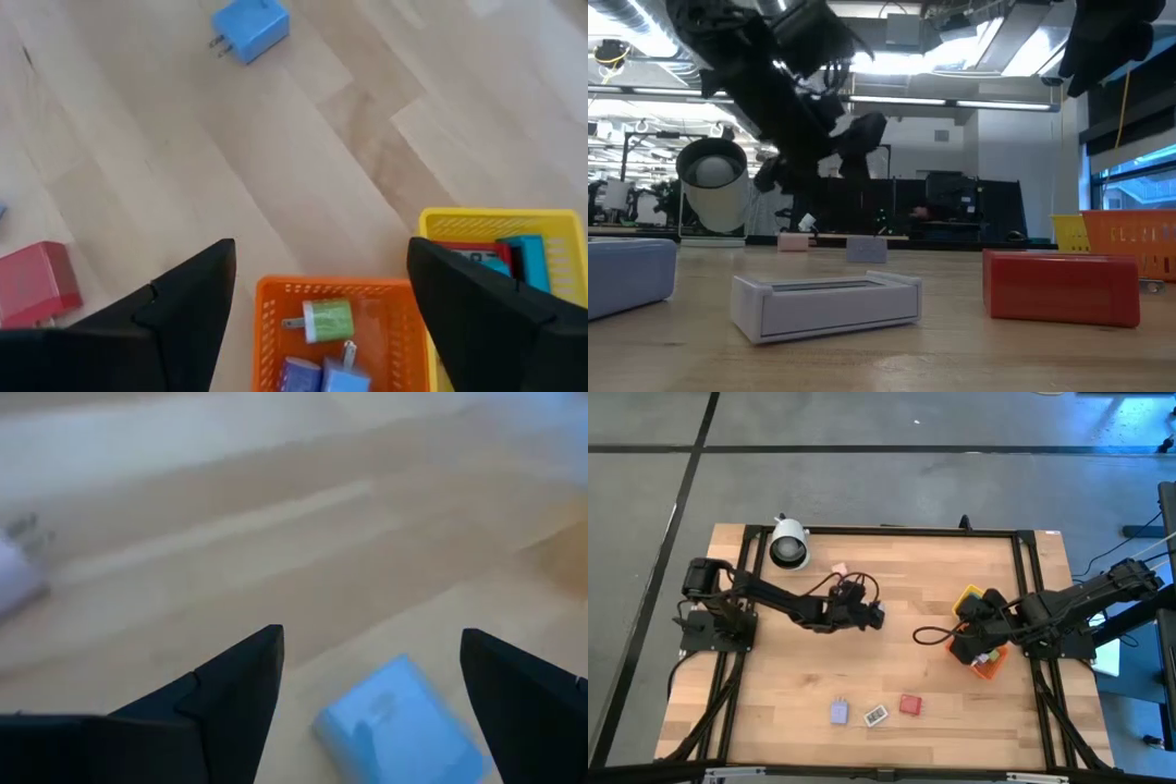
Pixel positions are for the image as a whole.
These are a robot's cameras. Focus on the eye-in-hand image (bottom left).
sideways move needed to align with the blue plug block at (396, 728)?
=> 13mm to the right
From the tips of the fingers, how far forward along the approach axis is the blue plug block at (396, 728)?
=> ~19mm
